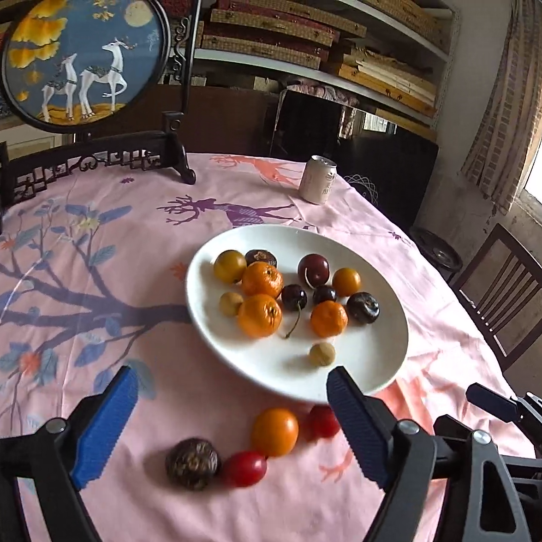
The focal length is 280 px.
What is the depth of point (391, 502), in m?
0.04
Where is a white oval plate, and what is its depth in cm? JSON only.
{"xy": [373, 350], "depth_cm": 28.0}
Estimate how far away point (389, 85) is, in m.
0.94
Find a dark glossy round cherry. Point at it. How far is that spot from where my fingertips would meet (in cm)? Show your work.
Where the fingertips would meet: at (230, 366), depth ~ 13.1 cm
Dark glossy round cherry: at (314, 271), depth ~ 31.8 cm
Ahead = object depth - fingertip depth = 31.8 - 13.1 = 18.7 cm
Right of the fingertips ~ 9.6 cm
Down from the fingertips ~ -5.9 cm
Total distance = sqrt(ahead**2 + right**2 + down**2) = sqrt(18.7**2 + 9.6**2 + (-5.9)**2) = 21.8 cm
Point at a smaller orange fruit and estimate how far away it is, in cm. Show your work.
Position in the image: (329, 319)
Opposite edges: (324, 301), (333, 336)
Size in the image = sqrt((333 - 324)**2 + (336 - 301)**2) = 36 px
Physical size ~ 3.7 cm
Distance = focal length * physical size / size in the image = 280 * 3.7 / 36 = 28.8 cm
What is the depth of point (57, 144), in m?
0.92
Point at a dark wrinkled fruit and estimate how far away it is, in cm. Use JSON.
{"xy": [191, 463], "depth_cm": 16.9}
